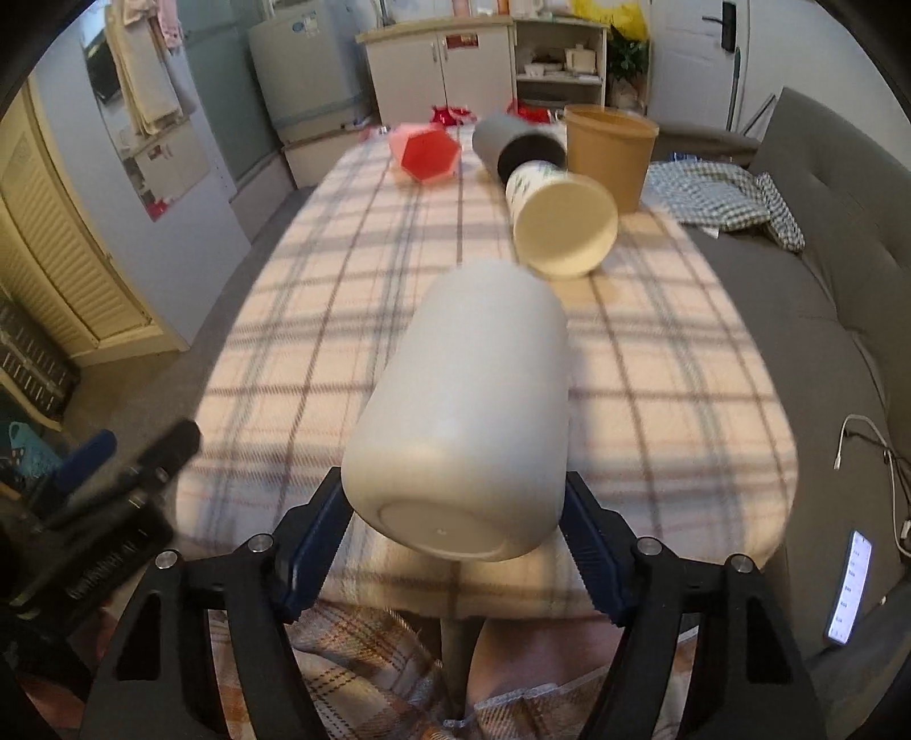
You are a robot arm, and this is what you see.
Input: Taking the plain white cup at column 467, row 410 as the fixed target, in which direction, right or left, must the brown paper tub at column 610, row 154 travel within the frame?
Output: left
Input: I need the image direction: is the grey cup at column 518, row 146 up or down from the plain white cup at column 467, row 410 in this shot?
Output: up
Input: If the robot picked up the pink faceted cup at column 427, row 151, would it need to carry it left or right to reach the brown paper tub at column 610, row 154?
Output: right
Input: So the gripper opens to 10 cm. Is the plain white cup at column 467, row 410 too wide for it? Reply YES or NO.
Output: NO
Input: Looking at the frame, which way is the patterned cream cup at column 561, row 222 from the plain white cup at column 467, row 410, up or down?
Output: up
Input: Looking through the camera, how would the brown paper tub at column 610, row 154 have to move, left/right, up/down and forward/back, to end up at the grey cup at column 518, row 146?
Output: left 6.8 cm / up 3.5 cm / forward 4.8 cm
Input: With respect to the pink faceted cup at column 427, row 151, what is the relative position of the patterned cream cup at column 561, row 222 along the camera's left/right, up/down and forward/back axes?
Output: right 9.8 cm / down 13.8 cm / back 10.4 cm
